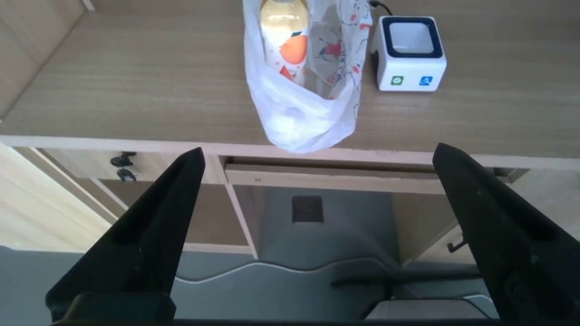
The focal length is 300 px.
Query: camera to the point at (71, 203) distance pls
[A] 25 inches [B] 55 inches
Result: A
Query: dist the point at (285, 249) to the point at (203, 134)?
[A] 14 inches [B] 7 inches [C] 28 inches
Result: C
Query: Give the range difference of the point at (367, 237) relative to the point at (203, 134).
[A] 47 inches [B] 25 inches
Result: B
